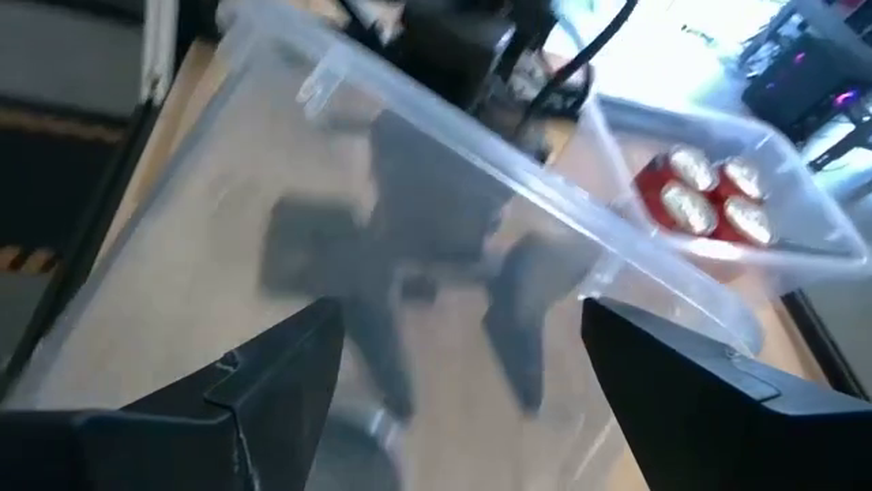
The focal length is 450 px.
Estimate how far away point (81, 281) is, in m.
0.31
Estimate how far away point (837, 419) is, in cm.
4.8
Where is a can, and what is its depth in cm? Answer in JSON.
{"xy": [679, 206], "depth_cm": 32.6}
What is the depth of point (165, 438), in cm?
4.6
